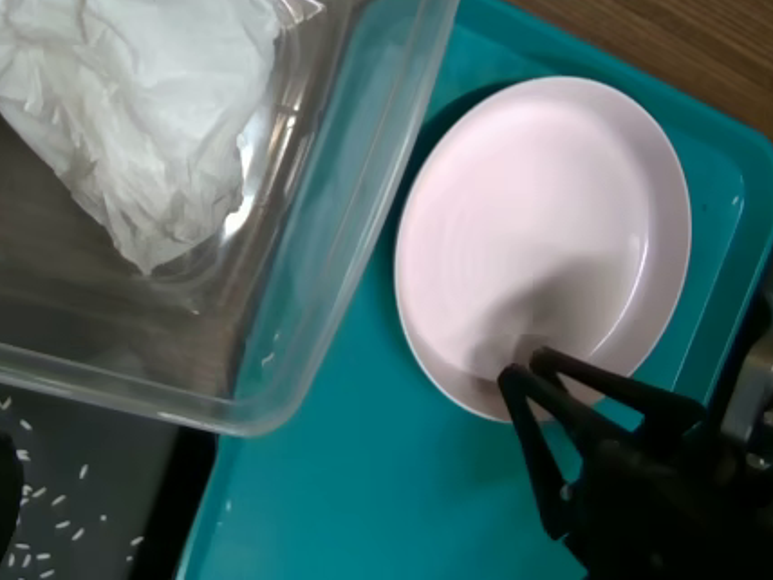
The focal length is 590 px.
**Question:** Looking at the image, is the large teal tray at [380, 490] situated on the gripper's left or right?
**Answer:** right

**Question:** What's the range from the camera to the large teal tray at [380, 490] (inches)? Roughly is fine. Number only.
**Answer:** 13

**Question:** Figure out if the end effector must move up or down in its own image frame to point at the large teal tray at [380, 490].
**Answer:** down

